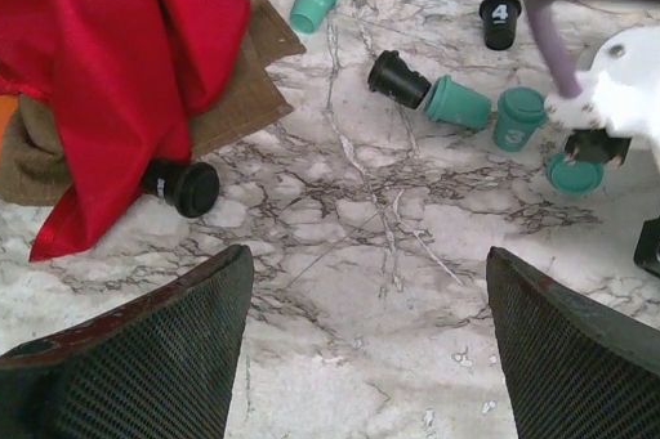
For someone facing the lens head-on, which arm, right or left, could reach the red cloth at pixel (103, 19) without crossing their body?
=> Right.
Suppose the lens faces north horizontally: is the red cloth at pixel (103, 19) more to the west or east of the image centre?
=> West.
